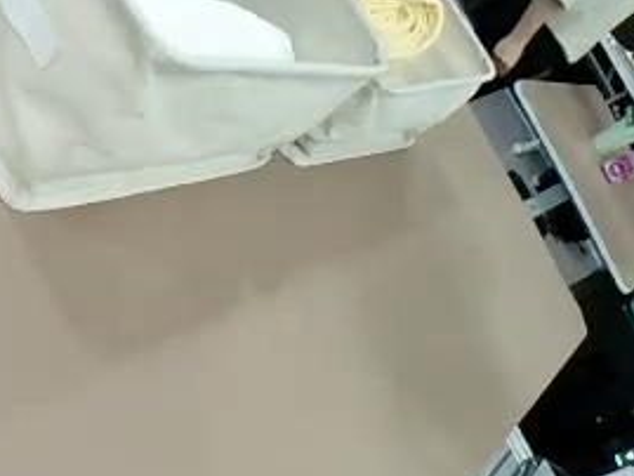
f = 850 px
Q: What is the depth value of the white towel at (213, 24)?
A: Around 568 mm.
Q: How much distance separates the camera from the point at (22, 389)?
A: Around 401 mm.
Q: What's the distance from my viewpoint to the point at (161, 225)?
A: Around 551 mm.
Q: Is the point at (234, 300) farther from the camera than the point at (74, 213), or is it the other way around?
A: The point at (234, 300).
